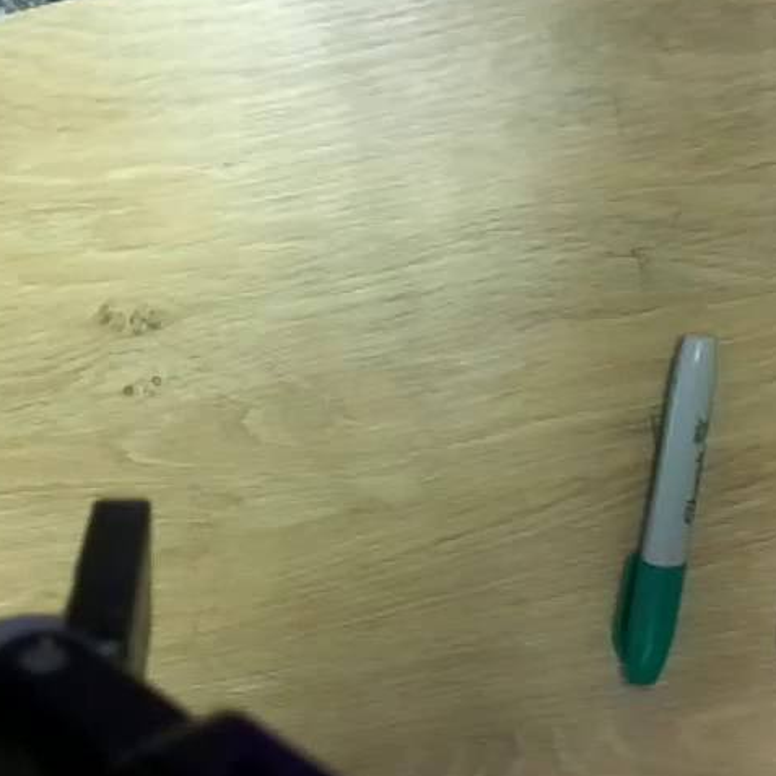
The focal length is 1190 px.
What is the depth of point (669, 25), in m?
0.409
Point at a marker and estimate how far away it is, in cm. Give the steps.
Location: (669, 501)
Endpoints: (633, 685), (702, 338)
Span in pixels = √((702 - 633)² + (685 - 338)²) = 354 px
True span ≈ 13.7 cm
Distance = focal length · true span / span in pixels = 1190 · 13.7 / 354 = 46.1 cm
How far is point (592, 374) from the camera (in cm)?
44.1
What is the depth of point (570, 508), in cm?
45.4
